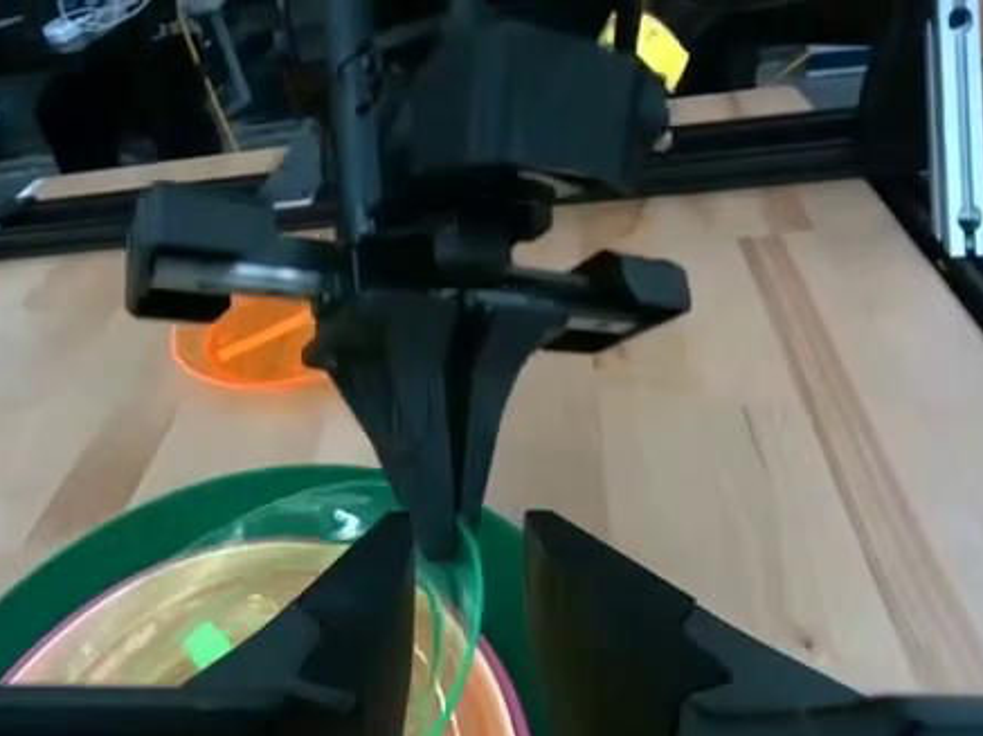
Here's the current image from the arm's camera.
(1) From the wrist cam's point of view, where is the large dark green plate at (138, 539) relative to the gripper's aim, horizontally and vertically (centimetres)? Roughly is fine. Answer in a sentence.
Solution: The alignment correction needed for the large dark green plate in the gripper frame is 12cm left and 9cm down.
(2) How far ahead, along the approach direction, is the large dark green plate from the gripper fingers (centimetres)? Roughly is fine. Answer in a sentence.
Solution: Measured along the approach axis, the fingertips are short of the large dark green plate by 16cm.
